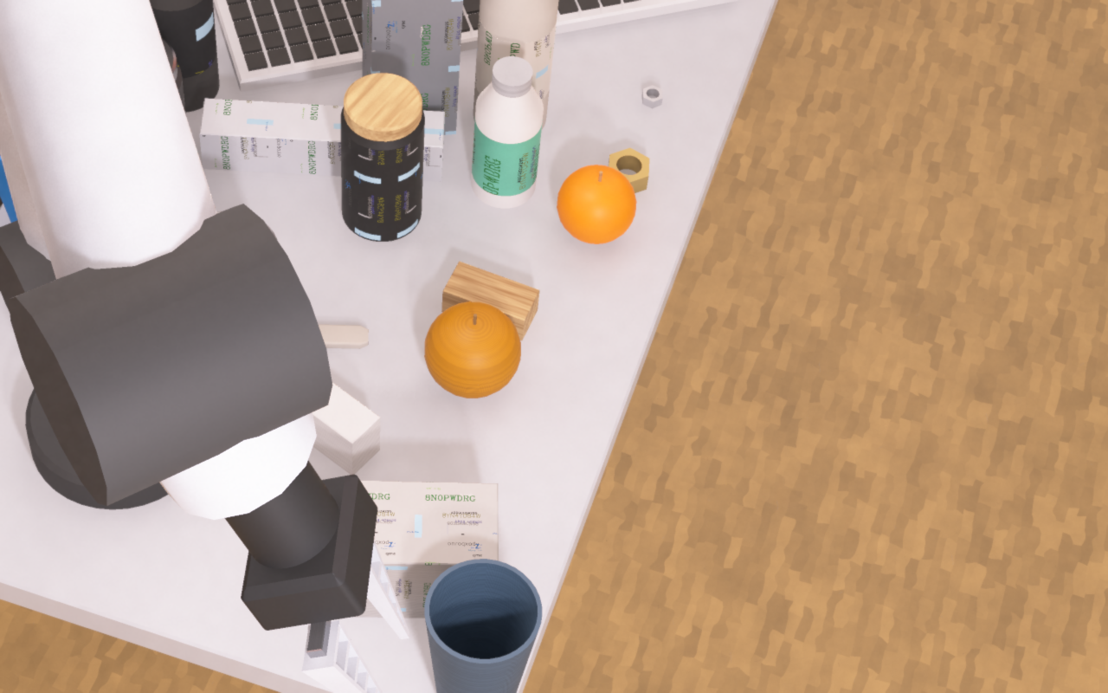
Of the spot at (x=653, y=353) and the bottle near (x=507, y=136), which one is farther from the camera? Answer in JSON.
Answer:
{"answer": "spot at (x=653, y=353)"}
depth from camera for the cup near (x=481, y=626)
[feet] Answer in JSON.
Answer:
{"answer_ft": 4.6}
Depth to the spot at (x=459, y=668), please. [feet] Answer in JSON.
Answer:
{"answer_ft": 4.3}
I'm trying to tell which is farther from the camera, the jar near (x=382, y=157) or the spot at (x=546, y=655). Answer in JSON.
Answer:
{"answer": "spot at (x=546, y=655)"}
